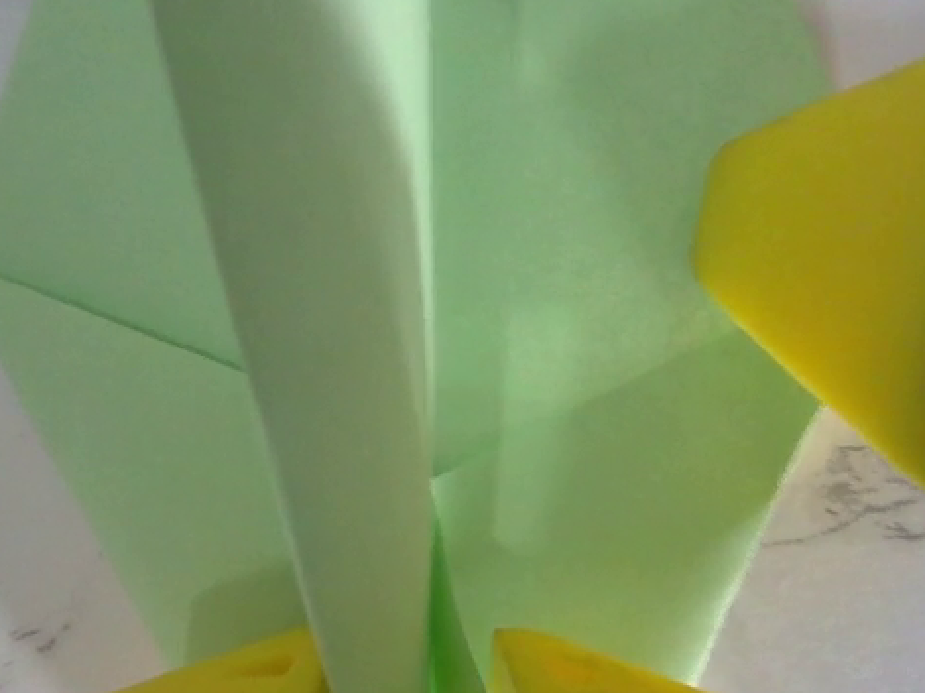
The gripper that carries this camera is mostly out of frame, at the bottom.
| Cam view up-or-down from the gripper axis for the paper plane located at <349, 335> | up |
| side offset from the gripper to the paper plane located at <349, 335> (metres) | 0.008 left |
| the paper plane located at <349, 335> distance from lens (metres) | 0.085 |
